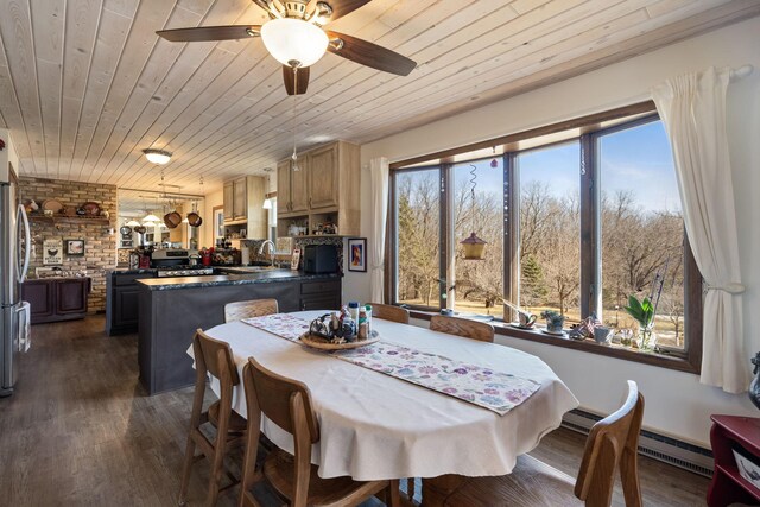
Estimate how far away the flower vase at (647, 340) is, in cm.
221.9
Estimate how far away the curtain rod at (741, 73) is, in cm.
180.7
